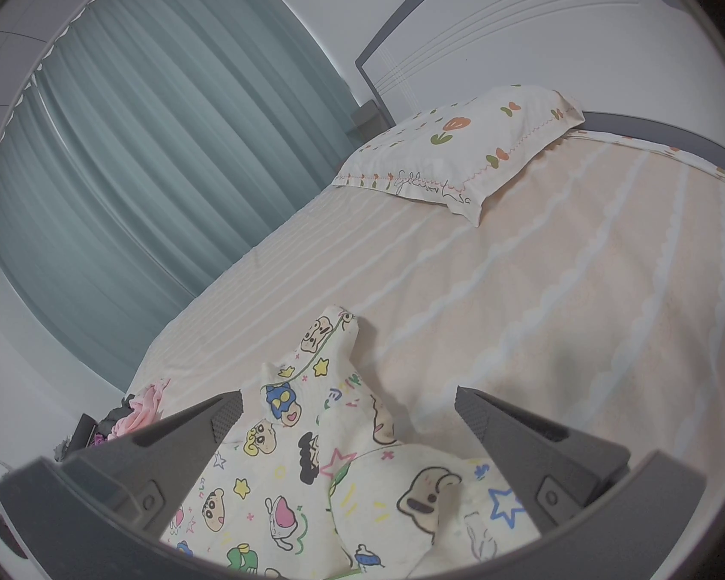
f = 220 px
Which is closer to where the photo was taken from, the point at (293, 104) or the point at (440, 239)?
point at (440, 239)
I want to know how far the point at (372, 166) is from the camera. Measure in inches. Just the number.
22.1
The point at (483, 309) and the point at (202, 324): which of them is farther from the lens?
point at (202, 324)
